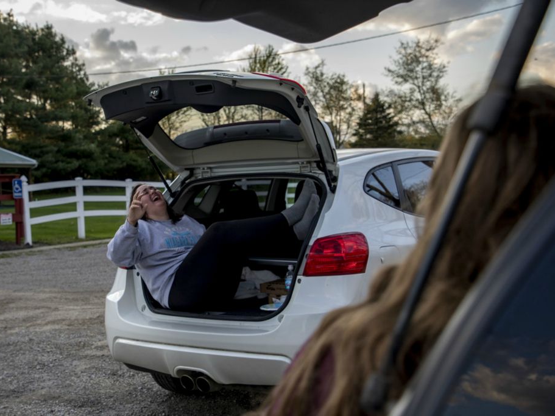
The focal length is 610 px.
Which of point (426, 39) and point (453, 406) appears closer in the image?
point (453, 406)

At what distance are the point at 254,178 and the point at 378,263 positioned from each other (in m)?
1.33

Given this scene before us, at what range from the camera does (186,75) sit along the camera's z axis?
3.49 meters

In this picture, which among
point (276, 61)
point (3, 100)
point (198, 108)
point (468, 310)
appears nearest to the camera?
point (468, 310)

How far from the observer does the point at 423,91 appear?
2002 mm

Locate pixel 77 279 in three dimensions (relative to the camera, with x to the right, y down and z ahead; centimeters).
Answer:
(-311, 112, 949)

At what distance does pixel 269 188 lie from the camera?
5966mm

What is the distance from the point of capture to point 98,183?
1592 centimetres

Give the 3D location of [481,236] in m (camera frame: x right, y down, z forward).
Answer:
(0.34, 0.05, 1.01)

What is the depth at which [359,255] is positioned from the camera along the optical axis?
3565mm

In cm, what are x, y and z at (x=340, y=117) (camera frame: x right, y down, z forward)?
(182, -263, 1757)

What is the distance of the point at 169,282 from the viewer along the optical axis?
4217 millimetres

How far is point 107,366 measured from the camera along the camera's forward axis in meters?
5.31

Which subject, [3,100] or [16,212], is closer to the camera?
[16,212]

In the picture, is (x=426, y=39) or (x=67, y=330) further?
(x=67, y=330)

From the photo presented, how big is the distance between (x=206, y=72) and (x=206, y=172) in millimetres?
1372

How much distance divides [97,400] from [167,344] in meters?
1.11

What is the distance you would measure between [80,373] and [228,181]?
205 centimetres

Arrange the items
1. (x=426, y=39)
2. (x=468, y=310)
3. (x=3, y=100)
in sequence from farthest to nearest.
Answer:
(x=3, y=100), (x=426, y=39), (x=468, y=310)

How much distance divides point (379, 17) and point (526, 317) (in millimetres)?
872

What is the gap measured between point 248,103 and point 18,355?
356 centimetres

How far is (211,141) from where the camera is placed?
4.58 m

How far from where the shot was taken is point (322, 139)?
3901 millimetres
